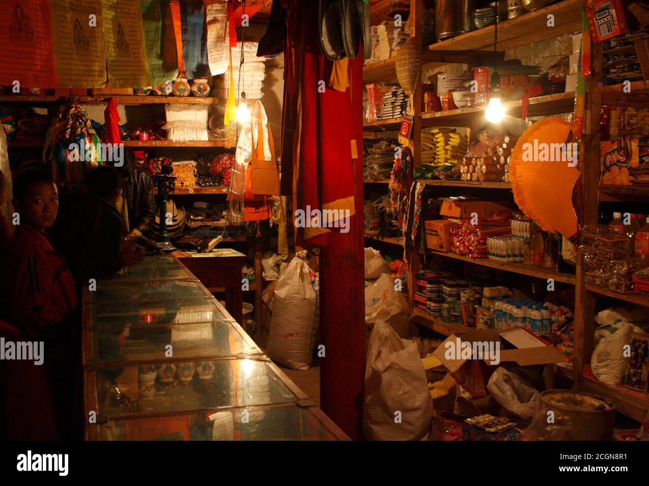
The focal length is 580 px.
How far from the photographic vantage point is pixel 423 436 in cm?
311

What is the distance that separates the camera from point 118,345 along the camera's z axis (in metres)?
2.20

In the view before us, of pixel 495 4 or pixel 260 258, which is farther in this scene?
pixel 260 258

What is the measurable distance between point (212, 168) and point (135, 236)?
4.94ft

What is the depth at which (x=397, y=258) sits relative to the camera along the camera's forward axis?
20.5 feet

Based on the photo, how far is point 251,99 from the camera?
5.91m

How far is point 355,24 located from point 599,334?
2.08 meters

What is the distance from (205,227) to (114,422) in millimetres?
4530

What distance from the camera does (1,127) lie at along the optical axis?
16.7 feet

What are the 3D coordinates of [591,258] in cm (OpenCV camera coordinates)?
(145, 8, 315)

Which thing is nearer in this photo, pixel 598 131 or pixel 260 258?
pixel 598 131

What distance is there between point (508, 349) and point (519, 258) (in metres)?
0.69

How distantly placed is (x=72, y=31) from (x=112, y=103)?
1.91 metres

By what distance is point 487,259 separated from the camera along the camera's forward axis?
4.10 meters

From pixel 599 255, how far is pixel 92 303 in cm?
263

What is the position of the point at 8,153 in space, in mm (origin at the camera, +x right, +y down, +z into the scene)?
(-3070, -873, 5640)

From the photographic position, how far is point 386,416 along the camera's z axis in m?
3.13

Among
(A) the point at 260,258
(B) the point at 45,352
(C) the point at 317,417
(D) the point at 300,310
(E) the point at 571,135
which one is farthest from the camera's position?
(A) the point at 260,258

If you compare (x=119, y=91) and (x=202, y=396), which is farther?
(x=119, y=91)

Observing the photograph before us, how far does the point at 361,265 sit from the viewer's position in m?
3.18

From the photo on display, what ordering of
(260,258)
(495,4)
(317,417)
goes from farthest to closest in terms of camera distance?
1. (260,258)
2. (495,4)
3. (317,417)

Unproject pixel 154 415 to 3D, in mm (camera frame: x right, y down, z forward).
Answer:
(-468, 475, 1604)

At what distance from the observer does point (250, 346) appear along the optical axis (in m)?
2.20
